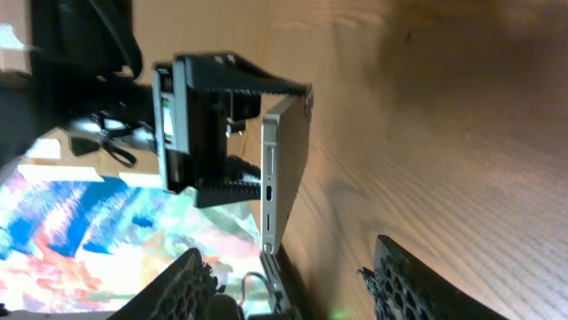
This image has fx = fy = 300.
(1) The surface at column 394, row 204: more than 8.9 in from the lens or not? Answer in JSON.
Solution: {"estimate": true}
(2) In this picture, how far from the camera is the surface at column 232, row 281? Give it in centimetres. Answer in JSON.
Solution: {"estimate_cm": 110.5}
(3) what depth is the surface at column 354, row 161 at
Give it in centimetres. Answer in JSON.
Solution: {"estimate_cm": 36.1}
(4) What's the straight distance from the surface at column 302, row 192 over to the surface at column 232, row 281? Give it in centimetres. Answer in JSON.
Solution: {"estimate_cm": 75.9}
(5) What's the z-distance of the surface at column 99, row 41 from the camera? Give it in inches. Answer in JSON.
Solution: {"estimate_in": 8.6}
